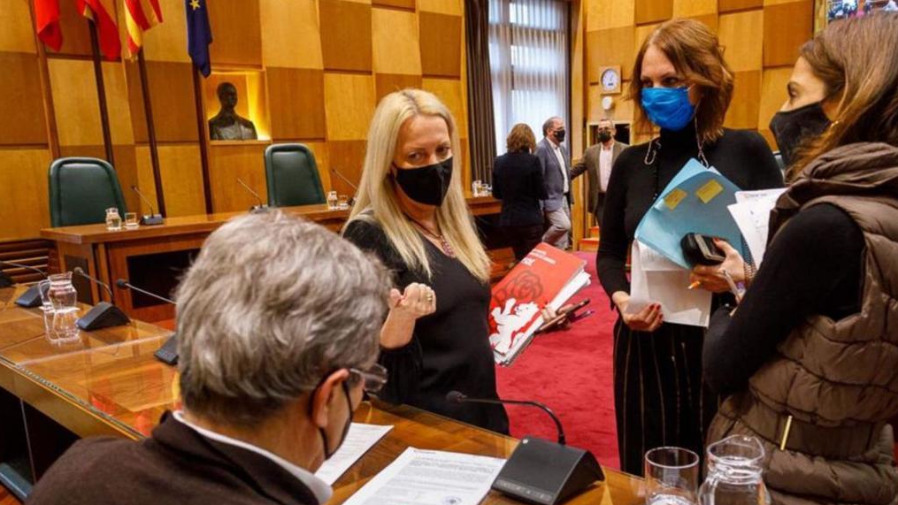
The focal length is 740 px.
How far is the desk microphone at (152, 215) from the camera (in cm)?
457.8
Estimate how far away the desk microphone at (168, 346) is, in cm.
213.1
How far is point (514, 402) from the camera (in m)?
1.35
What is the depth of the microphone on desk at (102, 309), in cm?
259.4
